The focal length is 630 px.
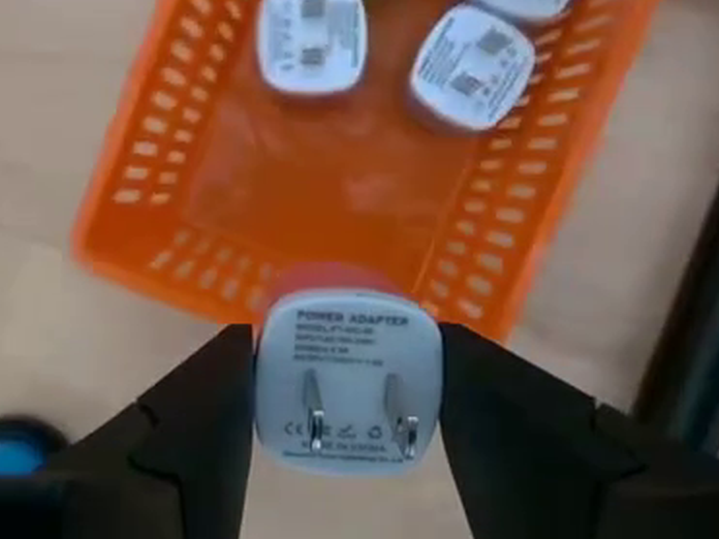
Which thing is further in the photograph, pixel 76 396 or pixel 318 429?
pixel 76 396

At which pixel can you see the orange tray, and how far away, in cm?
[223,105], 21.0 cm

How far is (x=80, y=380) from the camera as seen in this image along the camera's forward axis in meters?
0.219

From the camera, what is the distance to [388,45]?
0.212 m

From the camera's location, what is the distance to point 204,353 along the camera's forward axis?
0.294ft

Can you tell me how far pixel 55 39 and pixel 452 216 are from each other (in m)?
0.152

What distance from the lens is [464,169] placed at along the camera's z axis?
22.0 centimetres

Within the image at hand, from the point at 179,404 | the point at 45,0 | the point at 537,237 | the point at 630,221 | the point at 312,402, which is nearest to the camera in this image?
the point at 179,404

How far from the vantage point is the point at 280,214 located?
217 millimetres

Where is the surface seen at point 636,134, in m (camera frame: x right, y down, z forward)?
(0.095, -0.047, 0.227)

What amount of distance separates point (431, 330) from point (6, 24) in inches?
7.66

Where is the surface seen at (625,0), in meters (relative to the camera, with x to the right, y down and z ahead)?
(0.068, -0.070, 0.167)

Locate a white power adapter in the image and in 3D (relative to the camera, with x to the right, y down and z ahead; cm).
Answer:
[347,377], at (-0.2, 1.6, 9.7)

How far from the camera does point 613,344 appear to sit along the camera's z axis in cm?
23.4

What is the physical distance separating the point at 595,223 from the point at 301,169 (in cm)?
10.5

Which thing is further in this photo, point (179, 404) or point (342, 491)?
point (342, 491)

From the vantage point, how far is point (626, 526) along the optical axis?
59mm

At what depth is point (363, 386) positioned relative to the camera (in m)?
0.098

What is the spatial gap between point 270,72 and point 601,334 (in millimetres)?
147
